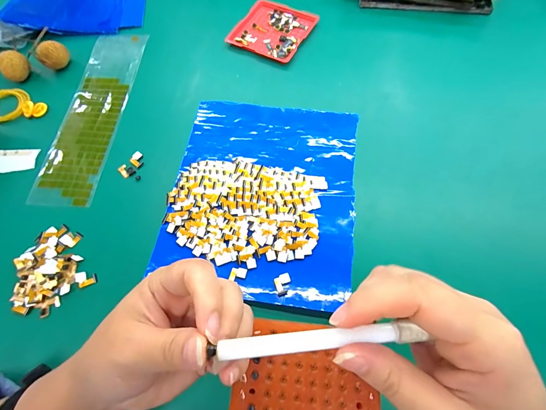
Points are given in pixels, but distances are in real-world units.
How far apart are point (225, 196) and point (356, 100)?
20.2 cm

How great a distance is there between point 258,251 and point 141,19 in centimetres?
41.4

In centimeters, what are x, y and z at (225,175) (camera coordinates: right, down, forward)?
(-5.4, -3.3, 33.6)

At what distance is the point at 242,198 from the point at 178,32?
0.302 m

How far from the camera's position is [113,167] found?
34.6 centimetres

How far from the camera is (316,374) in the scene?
0.191 meters

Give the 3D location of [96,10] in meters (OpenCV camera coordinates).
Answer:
(-0.278, -0.306, 0.464)

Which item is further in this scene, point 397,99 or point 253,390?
point 397,99

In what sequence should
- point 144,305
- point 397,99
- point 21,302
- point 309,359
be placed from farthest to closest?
point 397,99, point 21,302, point 309,359, point 144,305

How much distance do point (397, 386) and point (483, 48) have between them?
46.0cm

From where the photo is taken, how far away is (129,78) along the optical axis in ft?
1.337

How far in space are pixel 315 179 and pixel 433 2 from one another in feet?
1.077

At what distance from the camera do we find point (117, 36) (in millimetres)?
441

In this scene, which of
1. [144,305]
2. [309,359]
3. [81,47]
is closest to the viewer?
[144,305]

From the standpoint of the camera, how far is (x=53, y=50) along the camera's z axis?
1.272 feet

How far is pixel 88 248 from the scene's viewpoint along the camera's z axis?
1.014 feet

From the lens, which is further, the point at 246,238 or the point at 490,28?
the point at 490,28

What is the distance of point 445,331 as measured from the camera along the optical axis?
125 mm

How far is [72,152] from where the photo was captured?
40.0cm

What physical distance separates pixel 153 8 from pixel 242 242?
0.417 m

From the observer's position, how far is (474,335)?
0.124 metres

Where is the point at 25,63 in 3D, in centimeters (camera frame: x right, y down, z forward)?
(-33.2, -18.9, 39.4)

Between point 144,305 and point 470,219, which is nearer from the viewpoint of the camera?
point 144,305
